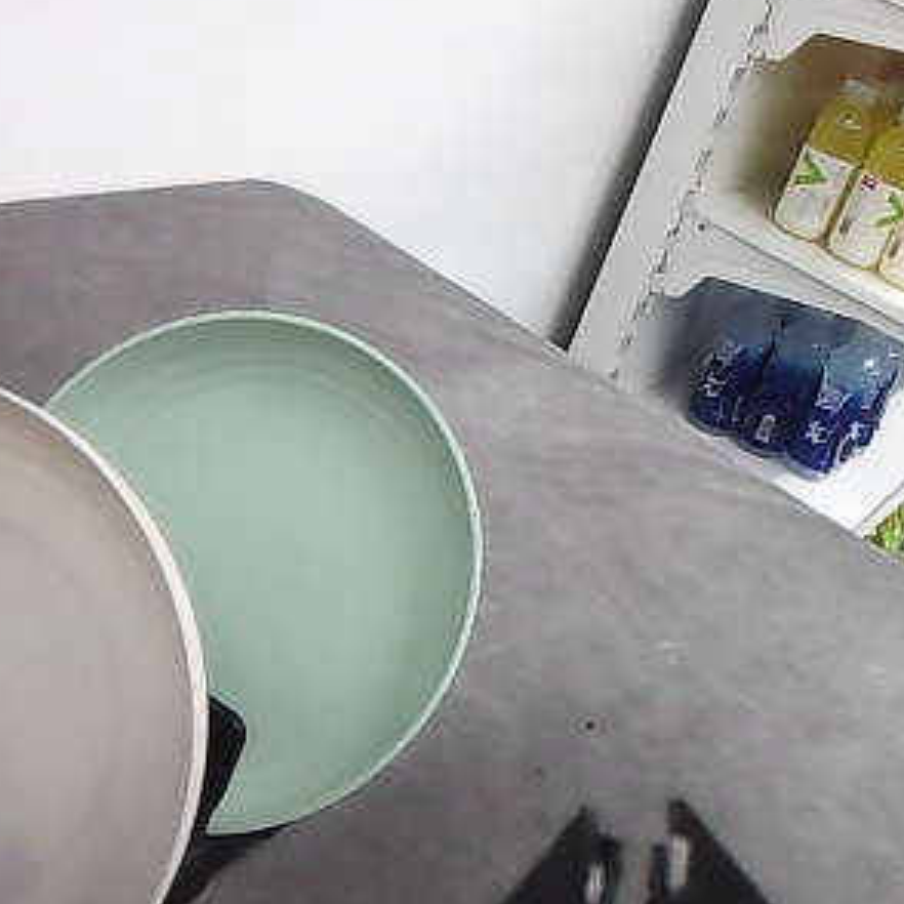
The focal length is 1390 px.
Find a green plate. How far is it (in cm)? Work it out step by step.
Pixel: (299, 471)
Edge pixels: (212, 314), (381, 762)
Span in the image = √((381 - 212)² + (762 - 314)²) = 479 px
True span ≈ 19.3 cm
Depth = focal length · true span / span in the image = 1390 · 19.3 / 479 = 56.0 cm
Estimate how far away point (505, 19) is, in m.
1.33
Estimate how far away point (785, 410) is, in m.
1.95
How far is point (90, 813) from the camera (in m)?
0.42
